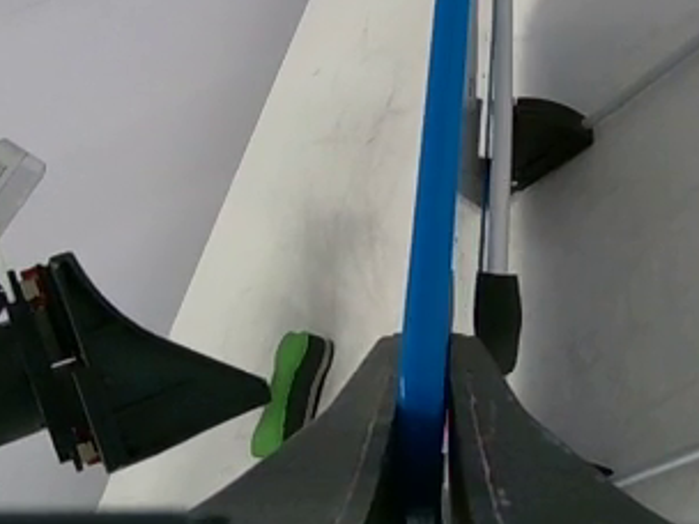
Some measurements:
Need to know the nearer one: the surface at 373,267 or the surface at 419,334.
That would be the surface at 419,334.
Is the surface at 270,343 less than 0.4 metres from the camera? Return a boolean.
false
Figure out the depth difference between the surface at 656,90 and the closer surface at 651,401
Estimated 0.052 metres.
